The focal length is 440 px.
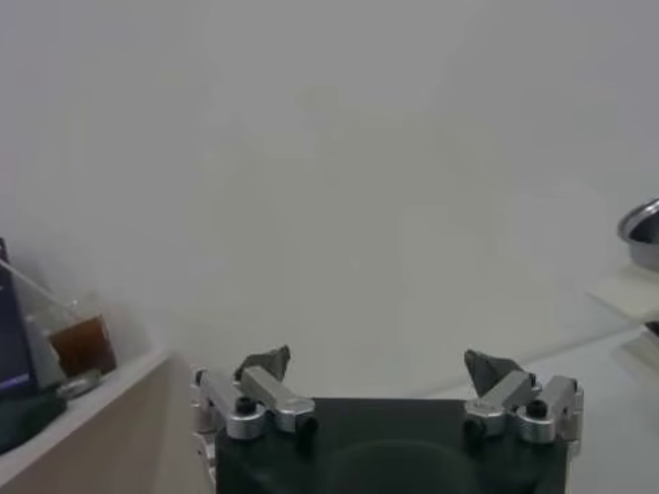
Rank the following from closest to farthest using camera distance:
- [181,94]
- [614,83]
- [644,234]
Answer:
[644,234] → [614,83] → [181,94]

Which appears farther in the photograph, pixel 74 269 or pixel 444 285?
pixel 74 269

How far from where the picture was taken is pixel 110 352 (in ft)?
2.337

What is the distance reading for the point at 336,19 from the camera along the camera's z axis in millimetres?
621

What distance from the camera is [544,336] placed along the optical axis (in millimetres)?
638

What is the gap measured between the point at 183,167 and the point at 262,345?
30.2 centimetres

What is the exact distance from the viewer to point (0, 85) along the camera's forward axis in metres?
0.709

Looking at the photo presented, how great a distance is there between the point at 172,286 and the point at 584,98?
26.45 inches

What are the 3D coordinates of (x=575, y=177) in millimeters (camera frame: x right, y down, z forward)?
(349, -98, 600)

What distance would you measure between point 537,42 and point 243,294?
562mm

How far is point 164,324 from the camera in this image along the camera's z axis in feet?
2.405

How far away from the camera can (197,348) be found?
2.398 ft

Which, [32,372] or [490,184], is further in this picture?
[32,372]

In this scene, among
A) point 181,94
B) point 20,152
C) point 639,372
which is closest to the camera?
point 639,372

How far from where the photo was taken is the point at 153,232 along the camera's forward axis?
0.711 metres

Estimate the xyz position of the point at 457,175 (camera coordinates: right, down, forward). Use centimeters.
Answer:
(18.5, -10.3, 62.6)

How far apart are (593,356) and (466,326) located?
0.176 metres

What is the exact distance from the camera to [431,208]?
2.097 feet

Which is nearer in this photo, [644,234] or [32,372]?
[644,234]

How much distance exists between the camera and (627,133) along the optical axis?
0.580 meters

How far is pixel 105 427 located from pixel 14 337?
0.684 feet

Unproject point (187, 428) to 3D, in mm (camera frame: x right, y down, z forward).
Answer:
(-240, 309, 765)

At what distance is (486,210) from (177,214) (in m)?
0.467
